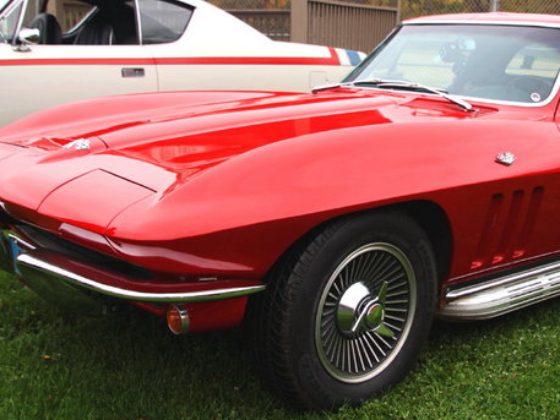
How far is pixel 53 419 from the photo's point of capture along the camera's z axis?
95.5 inches

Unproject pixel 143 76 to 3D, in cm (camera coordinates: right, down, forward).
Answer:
(-100, -99, 538)

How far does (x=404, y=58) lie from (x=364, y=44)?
620cm

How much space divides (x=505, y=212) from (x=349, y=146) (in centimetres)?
74

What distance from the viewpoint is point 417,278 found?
8.31 ft

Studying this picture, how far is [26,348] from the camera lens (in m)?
2.96

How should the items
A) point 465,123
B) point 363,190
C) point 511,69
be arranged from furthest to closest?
point 511,69 > point 465,123 > point 363,190

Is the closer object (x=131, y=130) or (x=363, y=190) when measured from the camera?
(x=363, y=190)

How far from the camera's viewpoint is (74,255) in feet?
7.77

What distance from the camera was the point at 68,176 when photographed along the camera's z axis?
245 centimetres

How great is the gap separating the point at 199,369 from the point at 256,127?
91 cm

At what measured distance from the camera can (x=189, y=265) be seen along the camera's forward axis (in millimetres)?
2058

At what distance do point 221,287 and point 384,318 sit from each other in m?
0.68

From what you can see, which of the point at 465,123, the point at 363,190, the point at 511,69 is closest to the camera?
the point at 363,190

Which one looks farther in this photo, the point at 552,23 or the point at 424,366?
the point at 552,23

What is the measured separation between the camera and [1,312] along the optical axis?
3297 millimetres

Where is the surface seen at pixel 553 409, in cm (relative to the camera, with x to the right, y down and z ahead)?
(93, 67, 247)

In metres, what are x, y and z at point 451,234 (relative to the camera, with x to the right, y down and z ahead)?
(0.62, 0.09, 2.61)

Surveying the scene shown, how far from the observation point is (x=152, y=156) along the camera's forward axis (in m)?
2.47

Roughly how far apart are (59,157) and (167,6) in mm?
3260

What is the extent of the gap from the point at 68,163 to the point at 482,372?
65.9 inches

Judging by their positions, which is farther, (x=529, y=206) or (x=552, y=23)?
(x=552, y=23)

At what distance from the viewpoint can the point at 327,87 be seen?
3727 mm
